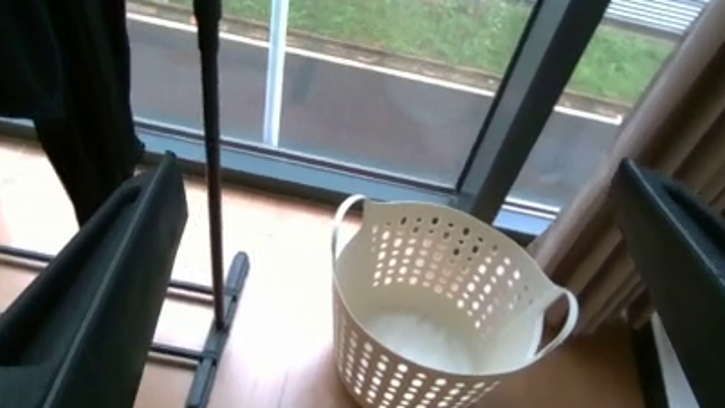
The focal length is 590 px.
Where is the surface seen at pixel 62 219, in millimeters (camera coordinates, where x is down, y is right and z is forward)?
(39, -753, 1430)

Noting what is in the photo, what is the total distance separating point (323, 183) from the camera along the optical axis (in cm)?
156.0

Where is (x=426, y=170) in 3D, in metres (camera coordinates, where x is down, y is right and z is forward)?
(-0.094, 0.176, 1.665)

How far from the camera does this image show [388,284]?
1335 mm

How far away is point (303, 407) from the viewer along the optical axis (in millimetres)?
1199

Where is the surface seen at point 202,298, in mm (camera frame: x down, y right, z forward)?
(216, -366, 1312)

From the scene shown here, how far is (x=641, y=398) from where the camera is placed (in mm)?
1365

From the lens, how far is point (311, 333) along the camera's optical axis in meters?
1.310

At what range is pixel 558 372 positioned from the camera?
1366 mm

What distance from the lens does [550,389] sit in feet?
4.382

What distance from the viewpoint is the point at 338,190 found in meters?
1.549

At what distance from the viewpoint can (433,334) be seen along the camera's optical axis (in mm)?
1330
